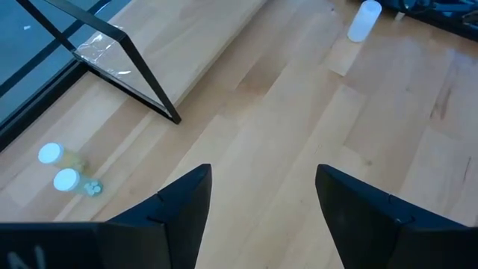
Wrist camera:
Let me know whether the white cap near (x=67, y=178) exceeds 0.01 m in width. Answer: Yes.
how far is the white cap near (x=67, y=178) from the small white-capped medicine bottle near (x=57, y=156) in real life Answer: 0.03 m.
